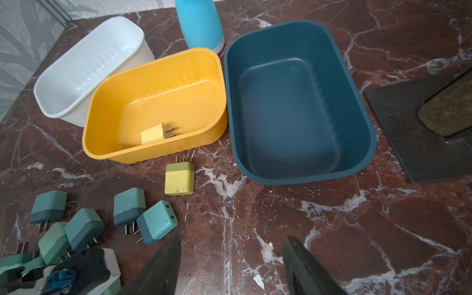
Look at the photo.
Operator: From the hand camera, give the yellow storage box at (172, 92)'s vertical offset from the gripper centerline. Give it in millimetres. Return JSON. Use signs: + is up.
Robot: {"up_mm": 30}
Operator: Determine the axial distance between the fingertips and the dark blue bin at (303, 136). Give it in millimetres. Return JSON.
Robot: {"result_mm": 181}
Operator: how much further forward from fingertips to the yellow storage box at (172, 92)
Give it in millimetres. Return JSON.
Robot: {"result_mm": 300}
